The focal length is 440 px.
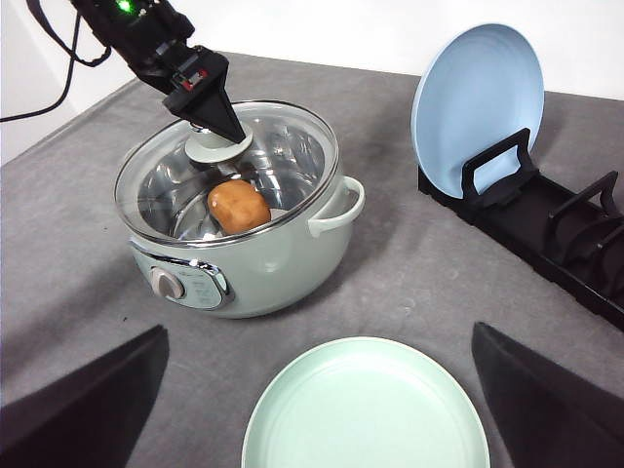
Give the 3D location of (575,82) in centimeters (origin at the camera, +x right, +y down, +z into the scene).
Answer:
(39.8, -23.5, 69.2)

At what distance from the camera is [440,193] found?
56.9 cm

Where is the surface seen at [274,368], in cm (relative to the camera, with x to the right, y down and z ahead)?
(-4.7, 13.8, 44.9)

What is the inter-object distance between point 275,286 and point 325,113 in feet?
1.401

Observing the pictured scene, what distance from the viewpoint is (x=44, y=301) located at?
1.833 feet

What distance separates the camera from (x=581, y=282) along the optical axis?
0.438m

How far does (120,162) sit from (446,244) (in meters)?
0.560

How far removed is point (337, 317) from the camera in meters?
0.480

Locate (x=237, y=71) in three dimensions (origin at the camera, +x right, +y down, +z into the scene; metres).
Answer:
(-0.176, -0.341, 0.936)

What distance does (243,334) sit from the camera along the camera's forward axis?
482 millimetres

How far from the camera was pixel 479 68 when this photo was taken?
1.709 feet

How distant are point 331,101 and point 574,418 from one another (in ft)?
2.523

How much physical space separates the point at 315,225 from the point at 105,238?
0.364 m

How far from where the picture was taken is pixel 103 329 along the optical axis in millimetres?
515

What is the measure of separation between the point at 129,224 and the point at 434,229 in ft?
1.142

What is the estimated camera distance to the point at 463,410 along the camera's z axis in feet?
1.237

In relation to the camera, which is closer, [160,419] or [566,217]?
[160,419]

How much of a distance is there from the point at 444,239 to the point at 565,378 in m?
0.463

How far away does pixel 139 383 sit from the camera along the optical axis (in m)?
0.095

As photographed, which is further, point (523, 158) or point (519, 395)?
point (523, 158)

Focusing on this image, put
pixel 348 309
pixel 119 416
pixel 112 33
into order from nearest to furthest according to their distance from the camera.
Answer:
pixel 119 416, pixel 112 33, pixel 348 309

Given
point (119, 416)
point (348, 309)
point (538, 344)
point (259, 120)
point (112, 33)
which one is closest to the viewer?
point (119, 416)

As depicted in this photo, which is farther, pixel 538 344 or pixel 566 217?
pixel 566 217
